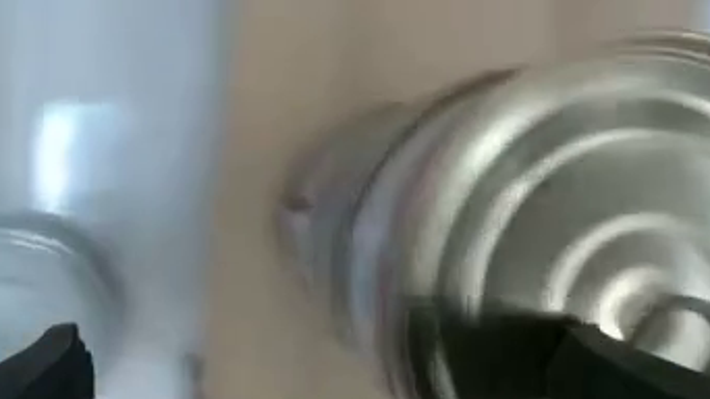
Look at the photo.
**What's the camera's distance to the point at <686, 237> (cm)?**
13cm

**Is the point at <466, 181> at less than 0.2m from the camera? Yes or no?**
yes

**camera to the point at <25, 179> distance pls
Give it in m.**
0.27m

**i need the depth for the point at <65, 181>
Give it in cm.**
28cm

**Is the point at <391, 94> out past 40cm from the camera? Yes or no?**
no

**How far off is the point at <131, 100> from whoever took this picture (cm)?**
29cm

